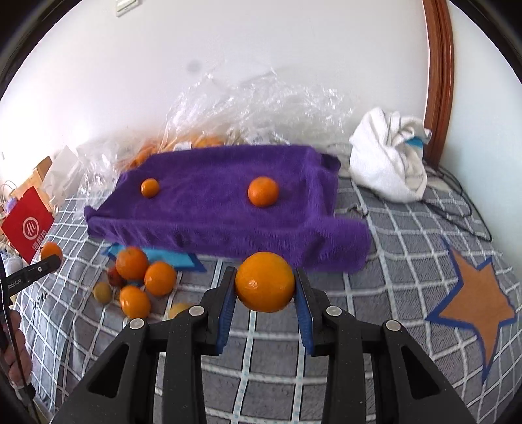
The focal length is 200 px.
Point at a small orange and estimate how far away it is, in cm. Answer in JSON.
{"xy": [265, 283], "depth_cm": 9.8}
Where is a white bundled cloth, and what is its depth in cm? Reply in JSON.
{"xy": [385, 164], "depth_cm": 22.7}
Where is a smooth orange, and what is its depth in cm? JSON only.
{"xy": [160, 276], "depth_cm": 17.1}
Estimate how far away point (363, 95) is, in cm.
37.4
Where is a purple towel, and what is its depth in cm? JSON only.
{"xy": [202, 211], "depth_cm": 26.5}
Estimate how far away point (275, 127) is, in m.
0.36
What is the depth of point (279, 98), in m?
0.36
